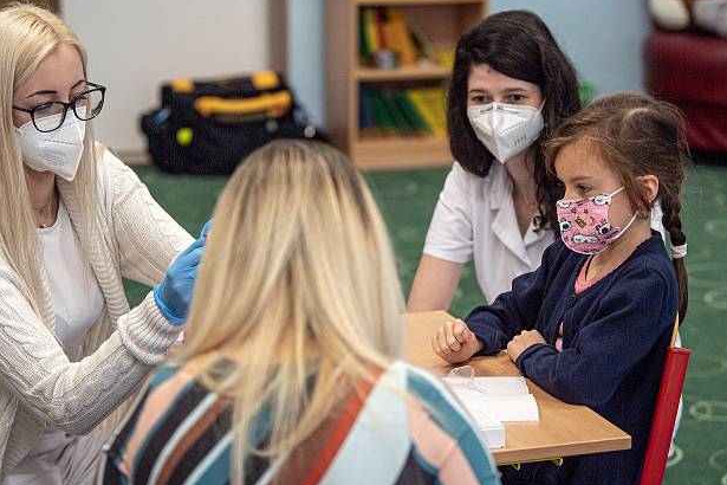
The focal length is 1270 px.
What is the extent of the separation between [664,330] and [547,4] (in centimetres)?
456

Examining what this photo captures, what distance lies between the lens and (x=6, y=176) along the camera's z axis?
1.94m

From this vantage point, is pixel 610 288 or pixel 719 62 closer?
pixel 610 288

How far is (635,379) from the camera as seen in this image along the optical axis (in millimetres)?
1935

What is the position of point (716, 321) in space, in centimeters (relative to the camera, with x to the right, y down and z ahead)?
(111, 25, 399)

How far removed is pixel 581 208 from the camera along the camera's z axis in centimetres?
196

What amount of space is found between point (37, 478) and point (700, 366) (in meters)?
2.14

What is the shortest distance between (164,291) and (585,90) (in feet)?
13.4

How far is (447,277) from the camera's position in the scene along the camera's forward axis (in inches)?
102

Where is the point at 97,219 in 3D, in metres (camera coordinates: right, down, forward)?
(-0.45, -0.04, 2.16)

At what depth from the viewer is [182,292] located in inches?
69.6

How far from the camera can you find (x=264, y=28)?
241 inches

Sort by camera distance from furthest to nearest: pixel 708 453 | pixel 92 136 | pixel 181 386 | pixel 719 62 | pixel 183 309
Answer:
pixel 719 62, pixel 708 453, pixel 92 136, pixel 183 309, pixel 181 386

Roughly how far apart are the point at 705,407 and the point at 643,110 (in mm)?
1611

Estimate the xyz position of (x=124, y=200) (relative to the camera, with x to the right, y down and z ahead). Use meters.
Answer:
(-0.41, -0.07, 2.21)

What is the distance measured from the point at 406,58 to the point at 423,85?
0.88ft

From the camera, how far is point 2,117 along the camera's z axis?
192 centimetres

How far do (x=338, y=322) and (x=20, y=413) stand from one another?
99cm

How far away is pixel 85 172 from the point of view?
2128 mm

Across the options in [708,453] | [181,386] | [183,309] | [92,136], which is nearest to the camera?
[181,386]

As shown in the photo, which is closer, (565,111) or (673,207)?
(673,207)

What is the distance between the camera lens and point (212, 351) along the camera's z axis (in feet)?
4.00

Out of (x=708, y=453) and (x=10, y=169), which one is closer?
(x=10, y=169)
